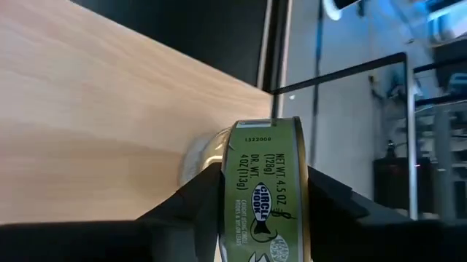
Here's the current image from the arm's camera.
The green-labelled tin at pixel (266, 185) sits 1.1 inches from the gripper's fingertips.
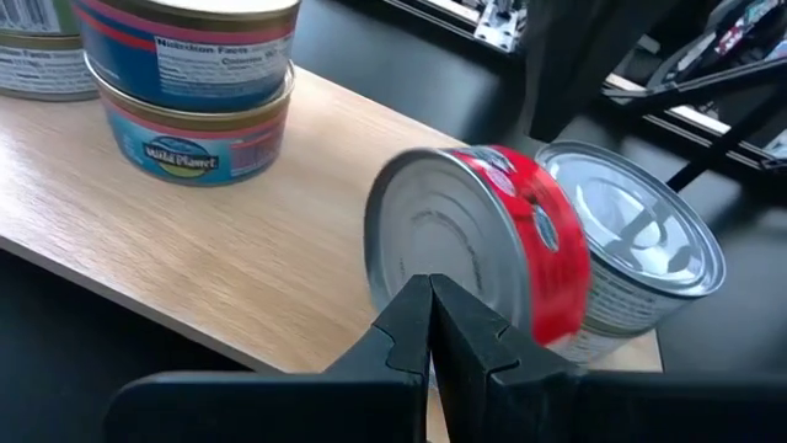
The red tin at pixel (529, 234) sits 1.2 inches from the gripper's fingertips.
